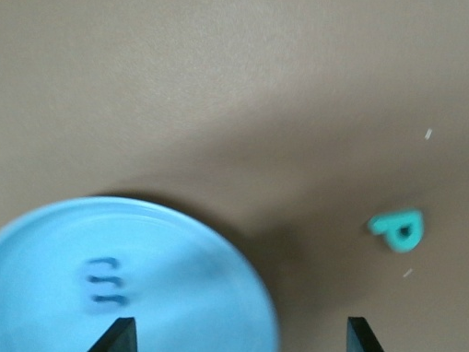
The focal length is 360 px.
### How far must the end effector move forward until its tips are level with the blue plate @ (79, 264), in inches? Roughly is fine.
About 3 in, forward only.

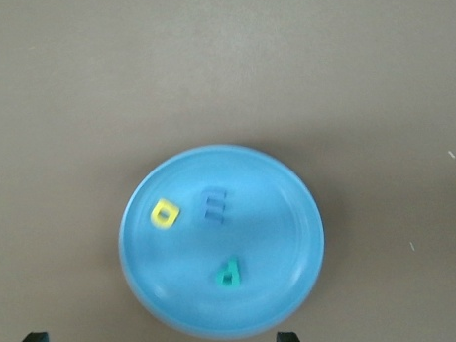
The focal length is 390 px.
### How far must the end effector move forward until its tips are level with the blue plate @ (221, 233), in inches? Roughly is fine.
About 9 in, forward only.

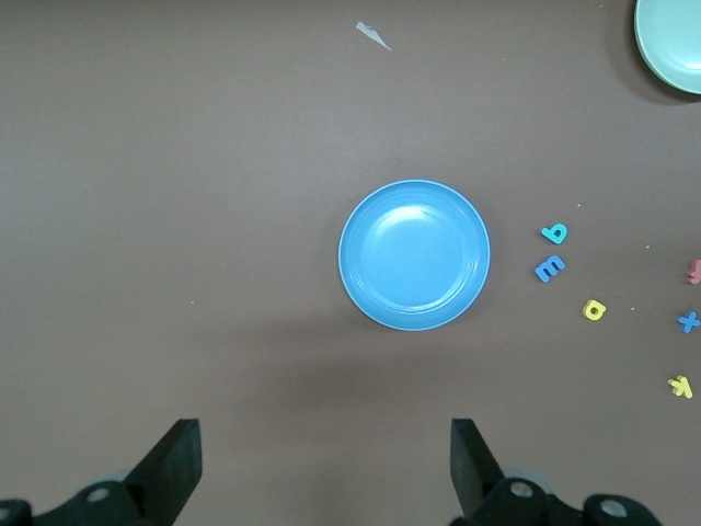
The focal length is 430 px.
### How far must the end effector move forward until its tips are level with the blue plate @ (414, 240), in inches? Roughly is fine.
About 16 in, forward only.

